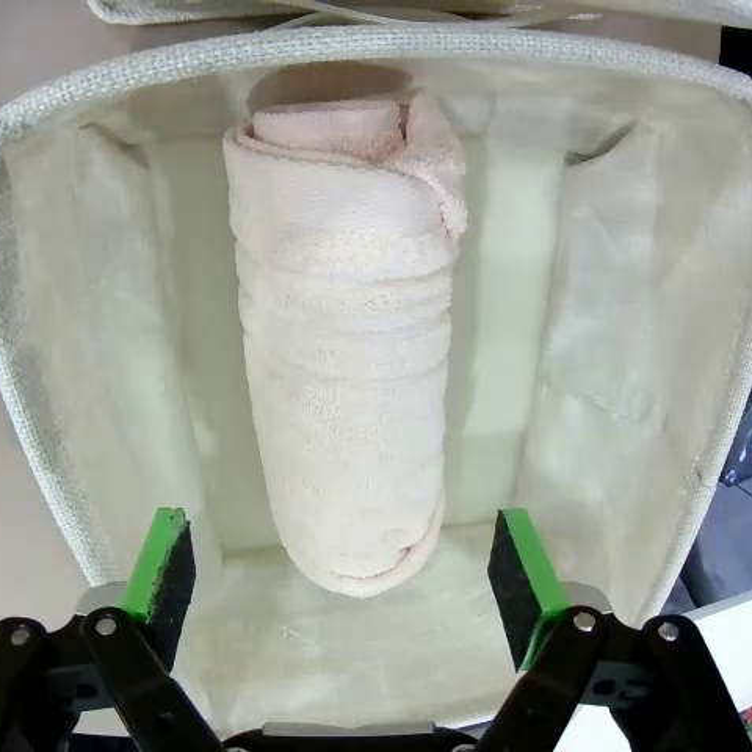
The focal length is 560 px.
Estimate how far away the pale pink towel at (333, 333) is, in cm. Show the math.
Real span ≈ 7.3 cm
Edges: (244, 342), (450, 323)
Apparent span = sqrt((450 - 244)^2 + (342 - 323)^2) = 207 px
Depth = focal length * real span / apparent span = 560 * 7.3 / 207 = 19.7 cm
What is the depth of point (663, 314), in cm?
20.4
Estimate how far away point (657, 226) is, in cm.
19.7
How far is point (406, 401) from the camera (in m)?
0.197
